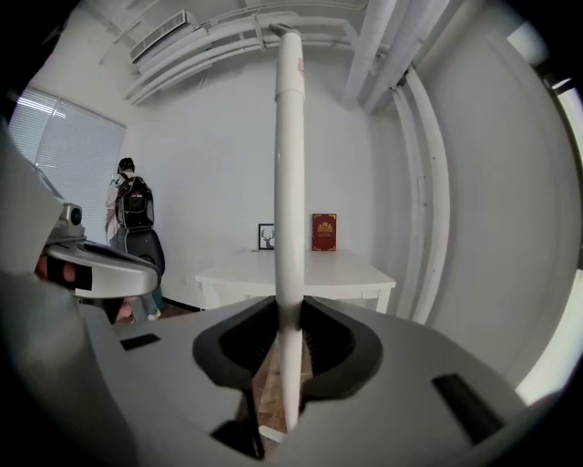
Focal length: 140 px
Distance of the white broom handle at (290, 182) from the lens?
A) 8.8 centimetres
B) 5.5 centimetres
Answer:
A)
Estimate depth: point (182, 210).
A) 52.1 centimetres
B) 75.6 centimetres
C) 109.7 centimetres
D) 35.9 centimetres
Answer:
C)
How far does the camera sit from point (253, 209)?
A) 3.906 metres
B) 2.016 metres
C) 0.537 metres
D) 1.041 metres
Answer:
D)
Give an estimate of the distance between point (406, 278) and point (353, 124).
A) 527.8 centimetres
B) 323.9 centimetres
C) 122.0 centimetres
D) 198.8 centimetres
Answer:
C)
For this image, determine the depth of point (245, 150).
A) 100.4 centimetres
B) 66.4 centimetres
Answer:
A)
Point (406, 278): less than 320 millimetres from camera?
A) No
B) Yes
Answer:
A)
